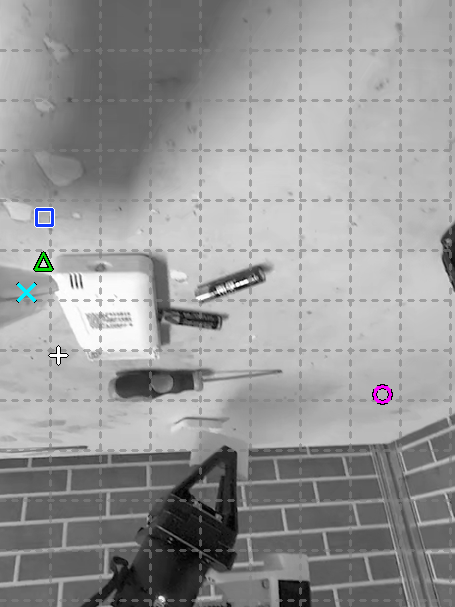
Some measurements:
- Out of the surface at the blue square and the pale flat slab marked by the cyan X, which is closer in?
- The pale flat slab marked by the cyan X.
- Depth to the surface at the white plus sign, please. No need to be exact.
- 0.37 metres.
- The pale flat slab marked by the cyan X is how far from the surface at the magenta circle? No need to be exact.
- 0.51 metres.
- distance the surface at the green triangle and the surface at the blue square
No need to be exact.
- 0.04 metres.
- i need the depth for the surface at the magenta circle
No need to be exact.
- 0.54 metres.
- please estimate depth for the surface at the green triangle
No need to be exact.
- 0.25 metres.
